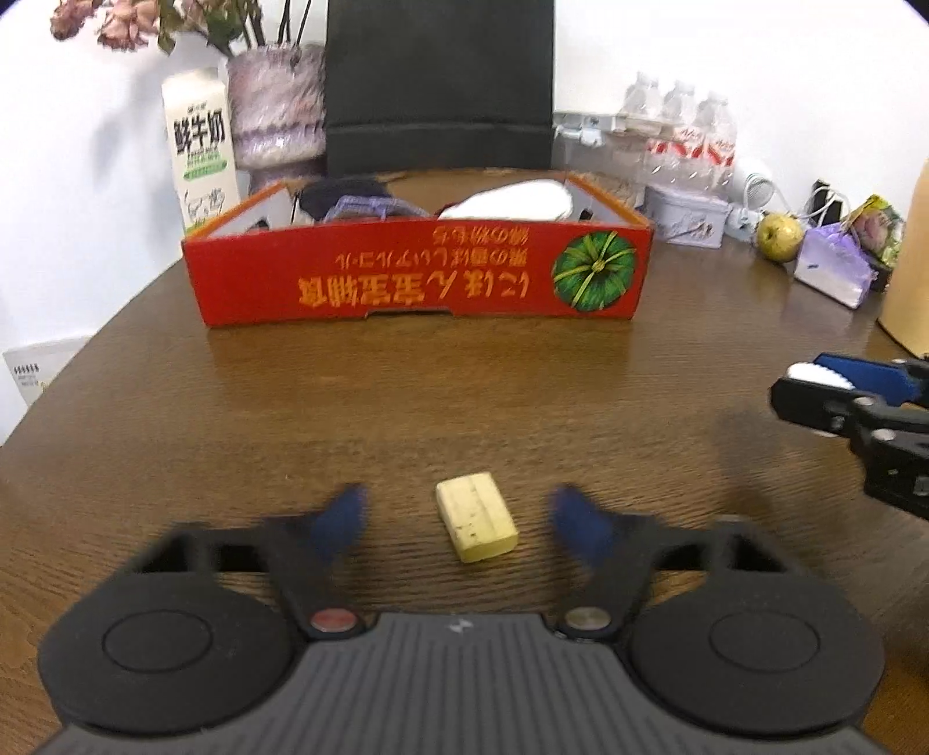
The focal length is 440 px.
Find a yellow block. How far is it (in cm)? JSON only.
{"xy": [476, 516], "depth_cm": 14.8}
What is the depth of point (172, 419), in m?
0.209
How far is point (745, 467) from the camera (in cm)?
18.0
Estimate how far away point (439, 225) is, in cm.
25.2
